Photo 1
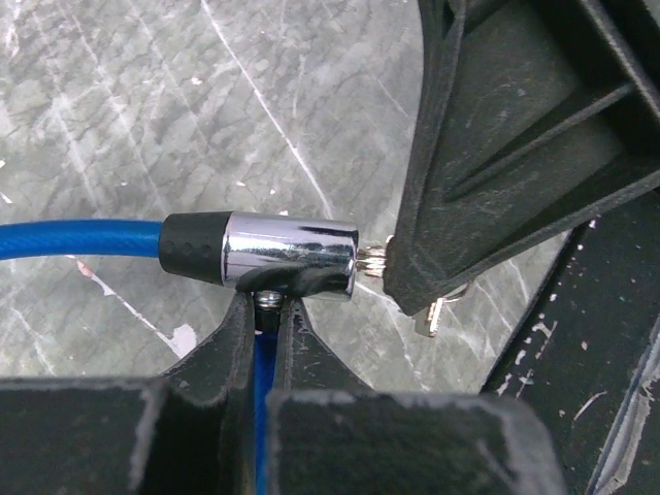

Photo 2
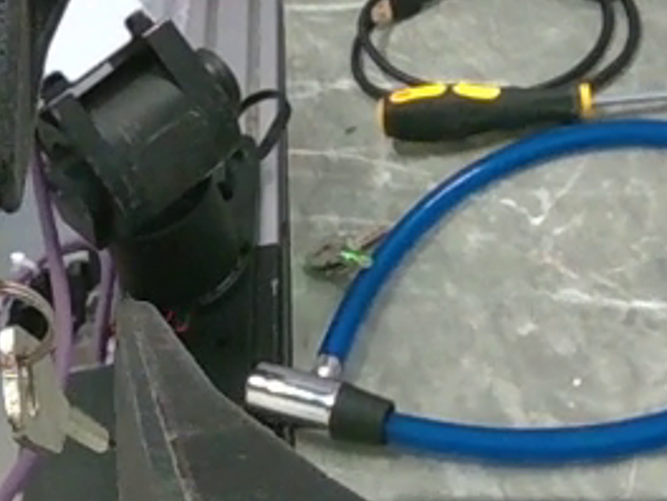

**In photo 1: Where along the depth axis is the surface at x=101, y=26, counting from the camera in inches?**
9.6 inches

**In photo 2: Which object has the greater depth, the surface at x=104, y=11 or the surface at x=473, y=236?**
the surface at x=473, y=236

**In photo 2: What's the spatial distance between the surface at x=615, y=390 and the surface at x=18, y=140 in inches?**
15.0 inches

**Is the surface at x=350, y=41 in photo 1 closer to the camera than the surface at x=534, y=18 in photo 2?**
yes

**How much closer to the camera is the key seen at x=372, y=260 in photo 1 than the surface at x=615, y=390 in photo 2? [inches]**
13.5 inches

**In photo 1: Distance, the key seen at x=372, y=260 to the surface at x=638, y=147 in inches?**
2.9 inches

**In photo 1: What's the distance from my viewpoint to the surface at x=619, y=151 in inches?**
4.8 inches

